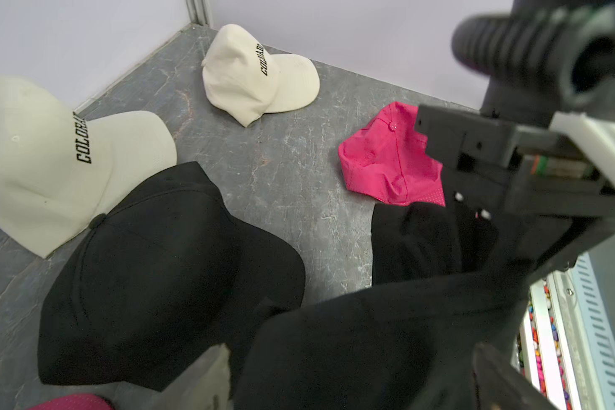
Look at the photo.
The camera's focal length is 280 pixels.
A robot reported the black cap at x=174, y=279 as the more distant object compared with the pink cap at x=387, y=165. Was that report accurate?
A: no
B: yes
-> A
Measuring in pixels up from the bottom edge of the photo, is the pink cap at x=387, y=165 at a lesser height than the black cap at x=174, y=279?
A: yes
B: no
-> B
Would moving the pink cap at x=387, y=165 a bit to the right, as the camera sees it, bring it sideways closer to the black cap at x=174, y=279?
A: yes
B: no
-> B
With x counting up from the image's left edge, would assigning the black cap at x=174, y=279's x to the pink cap at x=387, y=165 by mistake give an x that is too large or too small?
A: too large
B: too small
-> B
